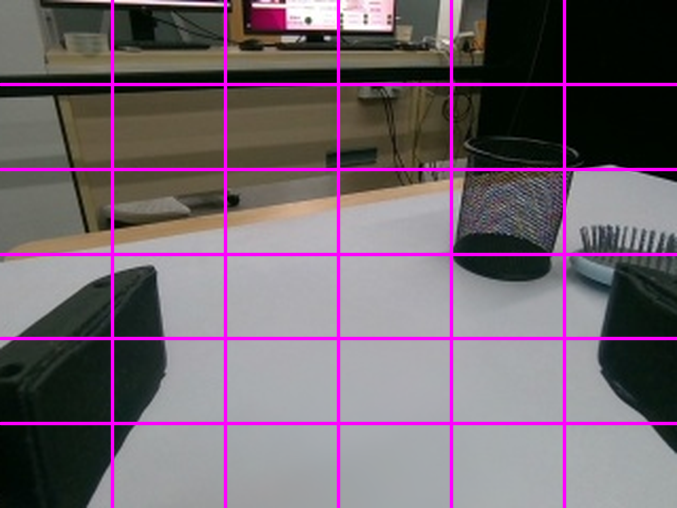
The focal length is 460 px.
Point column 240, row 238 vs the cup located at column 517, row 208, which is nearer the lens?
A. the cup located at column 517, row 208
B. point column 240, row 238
A
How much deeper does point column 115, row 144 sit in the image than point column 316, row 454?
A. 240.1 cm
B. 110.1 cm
B
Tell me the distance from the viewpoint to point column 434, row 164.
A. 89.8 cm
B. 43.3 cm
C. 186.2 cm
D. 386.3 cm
C
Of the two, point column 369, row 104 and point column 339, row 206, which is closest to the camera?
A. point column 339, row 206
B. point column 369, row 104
A
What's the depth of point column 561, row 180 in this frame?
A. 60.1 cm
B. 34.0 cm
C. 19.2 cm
B
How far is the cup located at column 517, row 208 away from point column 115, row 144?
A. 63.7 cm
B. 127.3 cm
B
